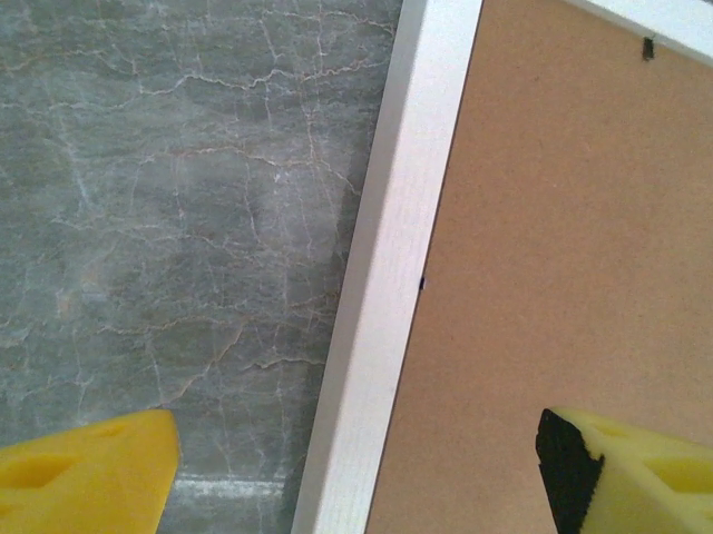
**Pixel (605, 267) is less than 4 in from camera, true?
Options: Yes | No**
No

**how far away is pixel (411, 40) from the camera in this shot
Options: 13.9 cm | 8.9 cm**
13.9 cm

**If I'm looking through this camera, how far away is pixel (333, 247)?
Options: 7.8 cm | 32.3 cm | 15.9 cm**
15.9 cm

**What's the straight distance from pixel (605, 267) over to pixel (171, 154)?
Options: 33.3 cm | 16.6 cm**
16.6 cm

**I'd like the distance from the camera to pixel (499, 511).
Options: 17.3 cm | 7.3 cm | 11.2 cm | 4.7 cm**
17.3 cm

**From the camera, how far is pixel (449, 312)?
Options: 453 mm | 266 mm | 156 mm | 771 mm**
156 mm

